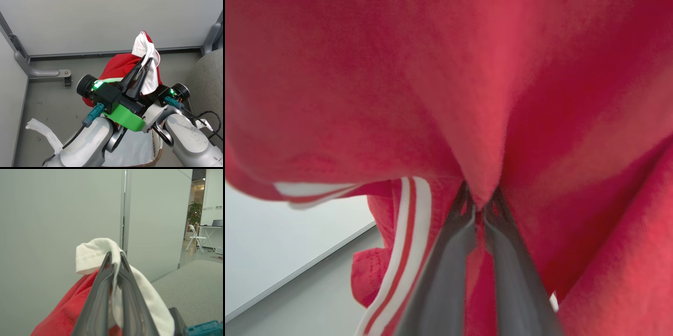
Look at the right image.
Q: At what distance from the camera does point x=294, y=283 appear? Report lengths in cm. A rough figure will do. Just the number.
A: 62
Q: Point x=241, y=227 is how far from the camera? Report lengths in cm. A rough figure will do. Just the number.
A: 45
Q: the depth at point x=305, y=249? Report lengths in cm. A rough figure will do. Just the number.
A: 57
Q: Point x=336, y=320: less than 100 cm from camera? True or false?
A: True
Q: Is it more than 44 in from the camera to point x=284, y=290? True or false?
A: False
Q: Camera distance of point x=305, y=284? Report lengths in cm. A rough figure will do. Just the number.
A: 62
